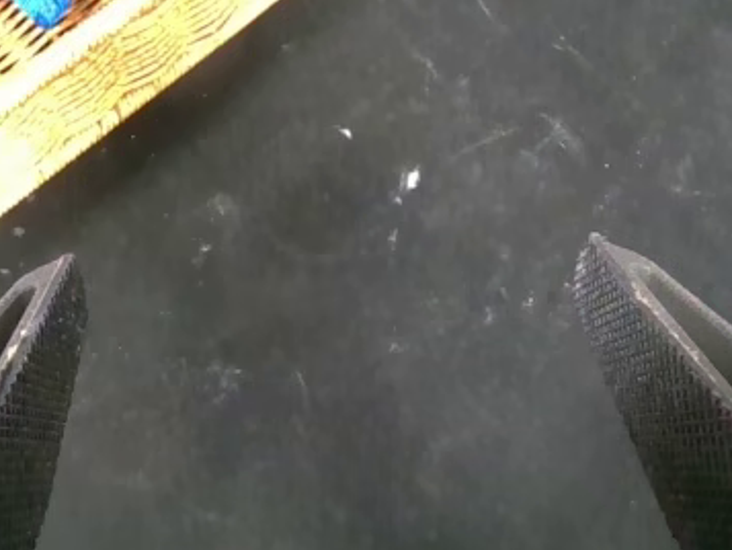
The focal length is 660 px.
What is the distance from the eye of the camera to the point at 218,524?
0.253 metres

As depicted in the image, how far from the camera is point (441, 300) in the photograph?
0.289 meters

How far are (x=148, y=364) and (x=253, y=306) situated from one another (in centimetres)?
4.9

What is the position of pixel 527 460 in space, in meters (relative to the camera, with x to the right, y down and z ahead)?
(0.065, 0.077, 0.282)

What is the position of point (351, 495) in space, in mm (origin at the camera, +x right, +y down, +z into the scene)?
(-6, 88, 265)

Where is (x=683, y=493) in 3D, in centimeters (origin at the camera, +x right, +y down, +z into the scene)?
(4.3, 3.0, 9.7)

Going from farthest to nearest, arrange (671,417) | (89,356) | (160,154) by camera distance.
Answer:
(160,154), (89,356), (671,417)

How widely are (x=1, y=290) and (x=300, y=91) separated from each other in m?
0.155

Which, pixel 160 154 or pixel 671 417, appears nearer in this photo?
pixel 671 417

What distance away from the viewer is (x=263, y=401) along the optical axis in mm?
266

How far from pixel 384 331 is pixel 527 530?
9.8 centimetres

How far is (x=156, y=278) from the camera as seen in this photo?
10.54 inches

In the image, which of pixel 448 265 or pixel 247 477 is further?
pixel 448 265

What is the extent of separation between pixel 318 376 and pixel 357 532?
0.063m

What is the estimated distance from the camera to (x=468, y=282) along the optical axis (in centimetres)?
29.3

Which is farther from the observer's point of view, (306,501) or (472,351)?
(472,351)

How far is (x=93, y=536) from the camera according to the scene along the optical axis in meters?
0.242

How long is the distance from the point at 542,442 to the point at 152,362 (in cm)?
16.4

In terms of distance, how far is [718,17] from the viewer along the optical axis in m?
0.345

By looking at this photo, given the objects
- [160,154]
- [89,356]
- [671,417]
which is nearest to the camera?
[671,417]

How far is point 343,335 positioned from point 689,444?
19.1 centimetres

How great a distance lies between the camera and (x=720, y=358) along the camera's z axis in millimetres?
97

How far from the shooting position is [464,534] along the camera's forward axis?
10.63 inches
